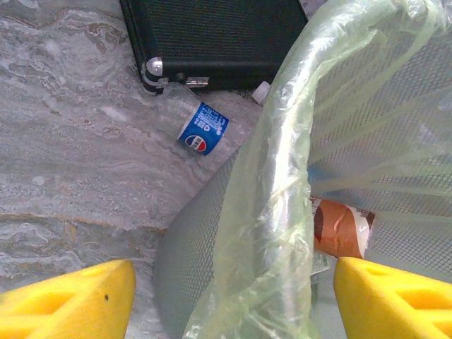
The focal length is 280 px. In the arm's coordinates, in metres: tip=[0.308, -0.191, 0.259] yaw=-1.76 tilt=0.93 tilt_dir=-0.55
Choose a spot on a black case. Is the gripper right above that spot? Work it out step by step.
Black case: pixel (220, 44)
Where the gripper would land: (233, 274)
Gap right in the picture: about 0.060 m (measured parallel to the ground, though from here the point appears left of the landing spot)
Gap up in the picture: about 0.296 m
Picture right, in the arm's axes = (cos(yaw), sin(yaw)) = (cos(-1.76), sin(-1.76)) = (-0.188, -0.982)
Picture up, in the arm's axes = (-sin(yaw), cos(yaw)) = (0.982, -0.188)
Move = gap right * picture right + gap up * picture up = 0.060 * (-0.188, -0.982) + 0.296 * (0.982, -0.188) = (0.279, -0.115) m
New position = tip + move = (0.308, -0.191) + (0.279, -0.115) = (0.587, -0.306) m
Length of the move = sqrt(0.279^2 + (-0.115)^2) = 0.302 m
Lined up (within 0.02 m)? 0.302 >= 0.02, so no
